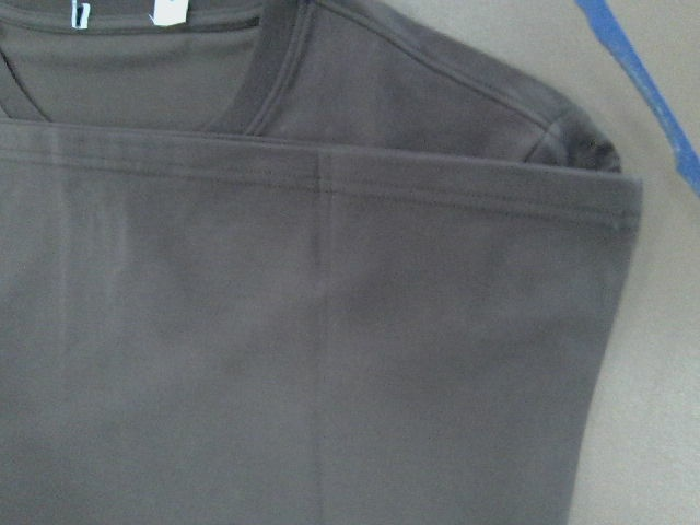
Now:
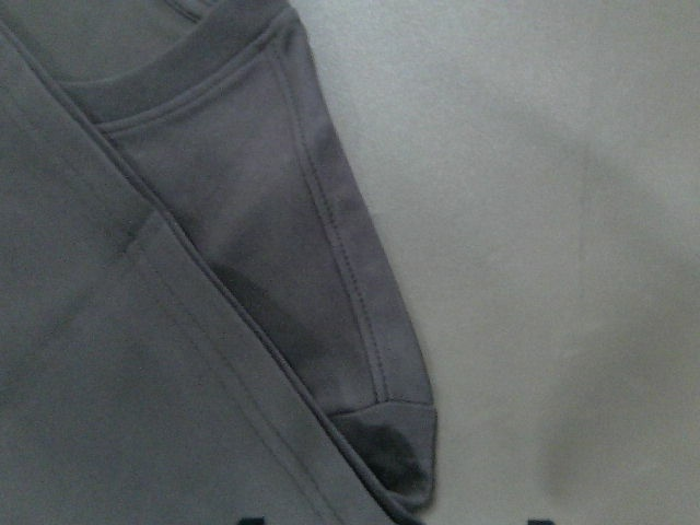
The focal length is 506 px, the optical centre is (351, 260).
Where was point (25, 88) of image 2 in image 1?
out of view
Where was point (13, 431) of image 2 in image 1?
out of view
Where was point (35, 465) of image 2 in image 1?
out of view
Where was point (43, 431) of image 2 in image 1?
out of view
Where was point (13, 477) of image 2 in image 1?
out of view
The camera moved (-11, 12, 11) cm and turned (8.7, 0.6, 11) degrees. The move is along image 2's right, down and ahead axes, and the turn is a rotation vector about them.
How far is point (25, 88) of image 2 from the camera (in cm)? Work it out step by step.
In image 1: out of view, so can't triangulate
Depth ≈ 19.4 cm
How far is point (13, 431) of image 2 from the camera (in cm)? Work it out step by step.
In image 1: out of view, so can't triangulate
Depth ≈ 19.5 cm
